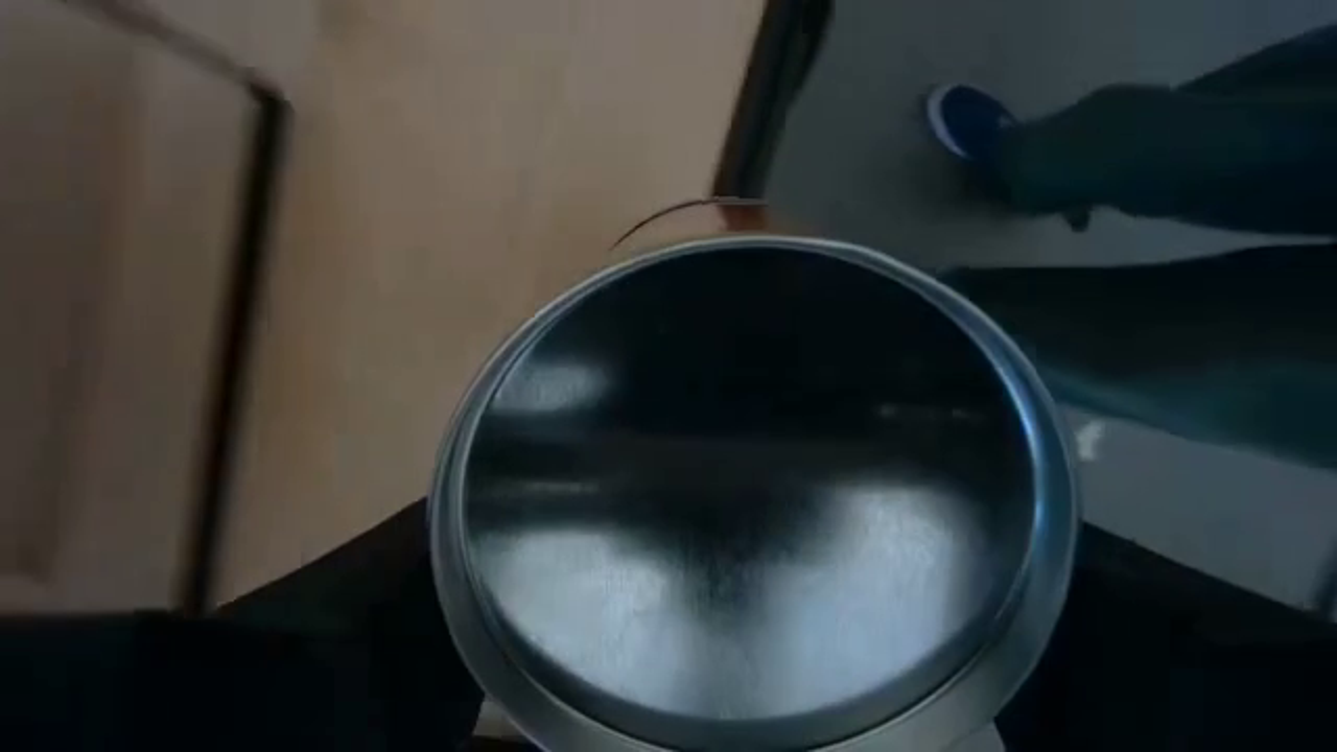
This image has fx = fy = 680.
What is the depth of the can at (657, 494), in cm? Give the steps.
Physical size ≈ 7.4 cm
Opposite edges: (431, 494), (1074, 494)
Size in the image = 1074 − 431 = 643 px
Distance = focal length × physical size / size in the image = 680 × 7.4 / 643 = 7.8 cm
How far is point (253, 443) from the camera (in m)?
0.25
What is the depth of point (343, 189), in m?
0.24
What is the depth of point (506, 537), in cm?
7.8
